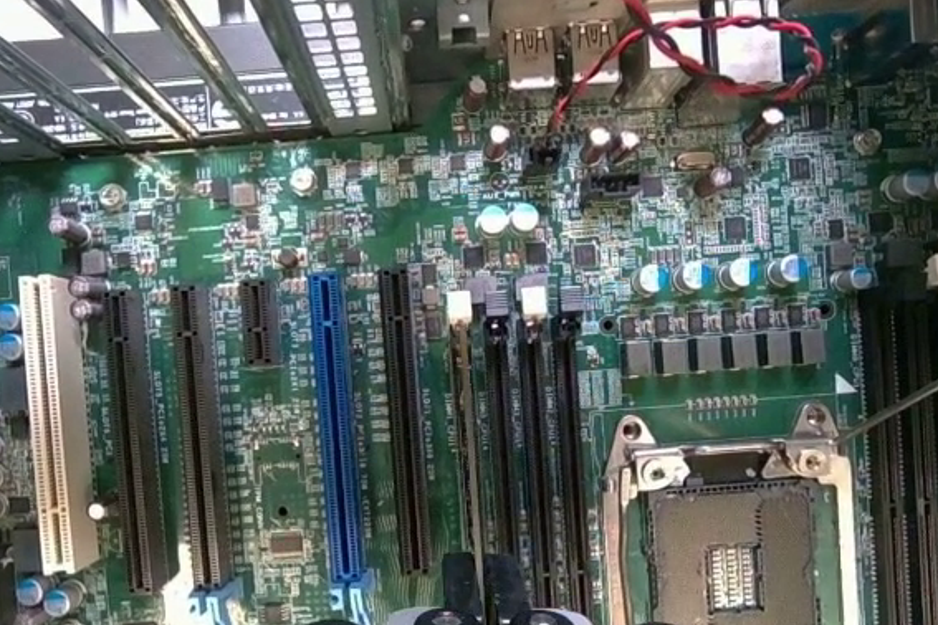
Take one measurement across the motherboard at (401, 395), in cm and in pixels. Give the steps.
Real span ~ 26.6 cm
Edges: (1, 414), (862, 375)
Span in the image = sqrt((862 - 1)**2 + (414 - 375)**2) = 862 px
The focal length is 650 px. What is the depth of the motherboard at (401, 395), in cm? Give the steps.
Depth = focal length * real span / span in the image = 650 * 26.6 / 862 = 20.1 cm
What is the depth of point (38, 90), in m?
0.16
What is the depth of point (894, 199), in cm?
19.6
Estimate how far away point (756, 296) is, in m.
0.20
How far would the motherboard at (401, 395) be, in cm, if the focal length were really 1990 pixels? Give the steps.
Depth = focal length * real span / span in the image = 1990 * 26.6 / 862 = 61.4 cm
